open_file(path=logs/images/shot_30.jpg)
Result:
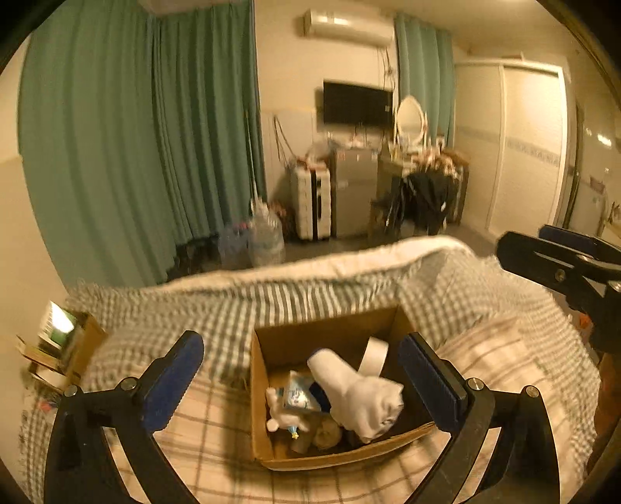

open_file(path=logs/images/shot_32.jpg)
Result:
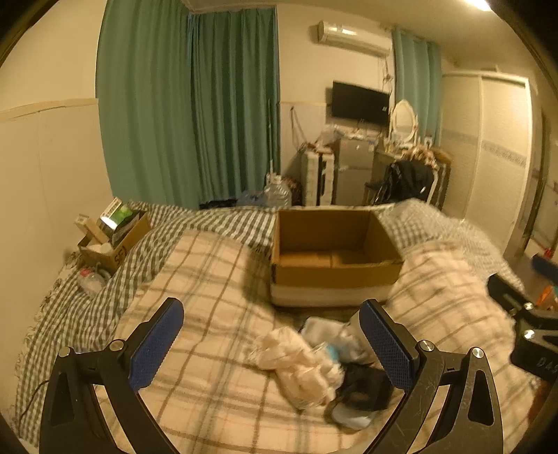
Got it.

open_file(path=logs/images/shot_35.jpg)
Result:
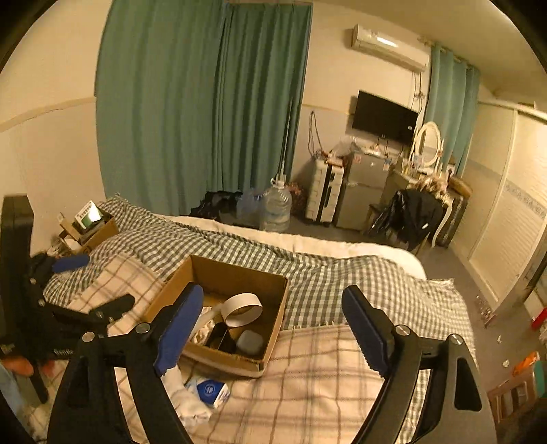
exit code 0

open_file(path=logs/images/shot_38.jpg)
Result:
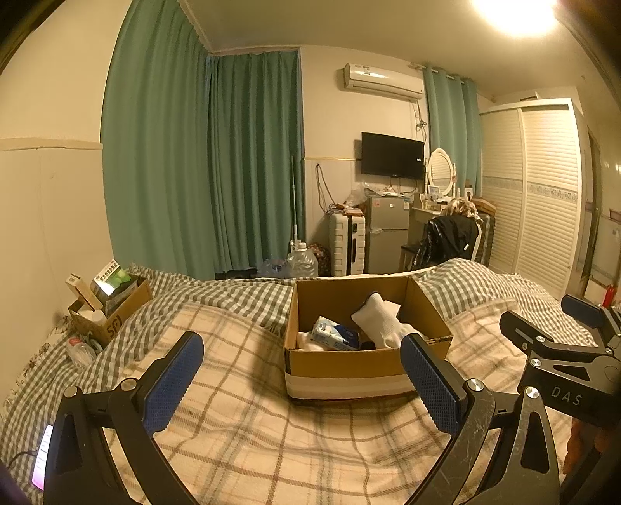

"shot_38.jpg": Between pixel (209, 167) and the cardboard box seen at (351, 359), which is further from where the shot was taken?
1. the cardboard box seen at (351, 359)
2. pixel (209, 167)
2
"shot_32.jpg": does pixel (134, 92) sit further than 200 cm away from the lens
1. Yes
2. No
2
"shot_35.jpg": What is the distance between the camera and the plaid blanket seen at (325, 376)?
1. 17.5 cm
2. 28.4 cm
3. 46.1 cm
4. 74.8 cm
2
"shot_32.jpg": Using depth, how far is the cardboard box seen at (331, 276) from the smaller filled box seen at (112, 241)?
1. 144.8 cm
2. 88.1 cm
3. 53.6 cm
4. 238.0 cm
3
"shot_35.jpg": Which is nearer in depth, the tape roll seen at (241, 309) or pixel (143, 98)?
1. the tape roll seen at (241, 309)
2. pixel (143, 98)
1
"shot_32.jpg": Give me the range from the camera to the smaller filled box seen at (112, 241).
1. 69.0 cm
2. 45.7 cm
2
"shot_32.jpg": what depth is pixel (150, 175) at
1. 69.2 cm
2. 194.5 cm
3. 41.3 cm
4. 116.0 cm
4
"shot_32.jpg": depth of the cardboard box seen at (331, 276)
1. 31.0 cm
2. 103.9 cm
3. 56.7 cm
1
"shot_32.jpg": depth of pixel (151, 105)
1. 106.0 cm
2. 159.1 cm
1
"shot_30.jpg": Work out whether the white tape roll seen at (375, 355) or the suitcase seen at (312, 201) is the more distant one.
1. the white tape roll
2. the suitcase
2
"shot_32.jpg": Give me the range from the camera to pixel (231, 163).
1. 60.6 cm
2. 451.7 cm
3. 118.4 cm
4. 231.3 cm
4
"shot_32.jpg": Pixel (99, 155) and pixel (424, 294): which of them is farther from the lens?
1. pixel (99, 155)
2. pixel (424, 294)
1
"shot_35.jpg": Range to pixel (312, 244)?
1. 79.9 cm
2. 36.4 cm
1
